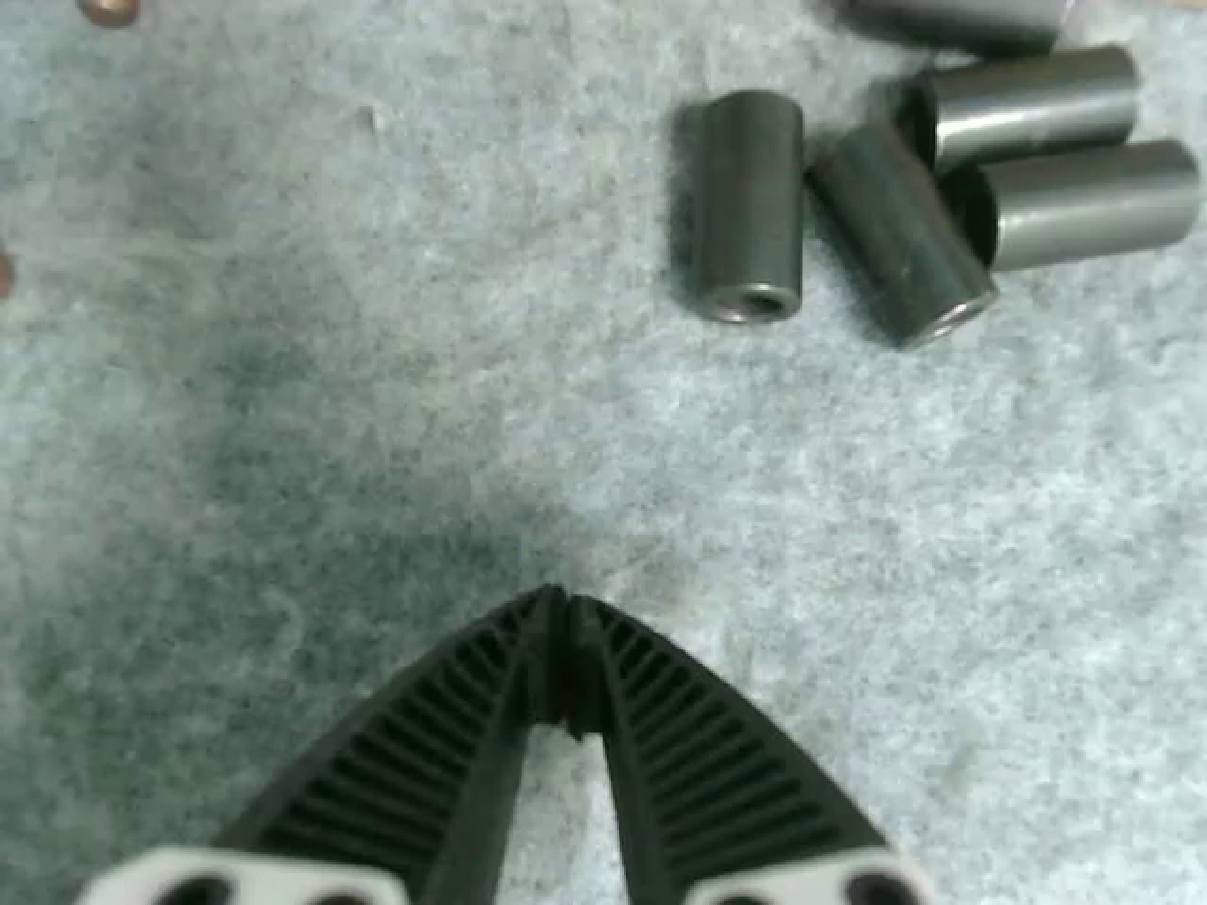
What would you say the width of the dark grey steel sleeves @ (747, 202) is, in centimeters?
1.8 cm
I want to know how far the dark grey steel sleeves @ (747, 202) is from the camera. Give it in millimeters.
133 mm
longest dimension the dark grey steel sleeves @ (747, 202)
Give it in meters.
0.036 m
